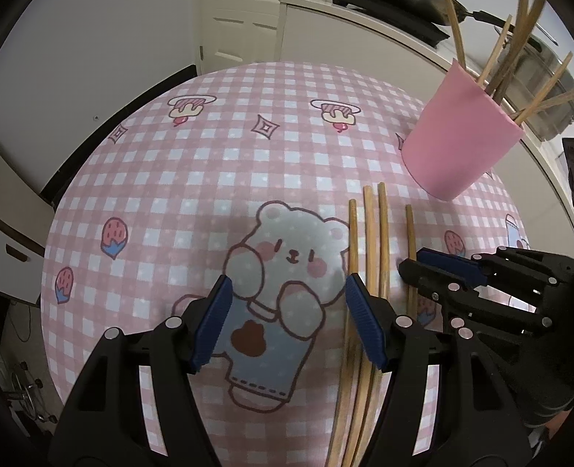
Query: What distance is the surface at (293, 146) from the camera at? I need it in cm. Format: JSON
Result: {"answer_cm": 17.5}
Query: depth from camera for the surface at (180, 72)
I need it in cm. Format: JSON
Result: {"answer_cm": 113.0}
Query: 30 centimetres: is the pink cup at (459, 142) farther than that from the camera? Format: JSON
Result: {"answer": false}
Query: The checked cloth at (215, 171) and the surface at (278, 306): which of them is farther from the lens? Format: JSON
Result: {"answer": "checked cloth at (215, 171)"}
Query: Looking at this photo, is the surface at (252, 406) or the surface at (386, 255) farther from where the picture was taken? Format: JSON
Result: {"answer": "surface at (386, 255)"}
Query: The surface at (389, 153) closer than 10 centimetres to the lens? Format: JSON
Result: {"answer": false}
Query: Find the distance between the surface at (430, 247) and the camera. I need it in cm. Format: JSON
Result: {"answer_cm": 15.4}
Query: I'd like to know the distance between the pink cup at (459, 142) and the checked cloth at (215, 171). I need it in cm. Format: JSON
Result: {"answer_cm": 18.7}
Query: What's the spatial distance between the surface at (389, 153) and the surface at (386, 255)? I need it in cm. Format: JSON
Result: {"answer_cm": 10.2}
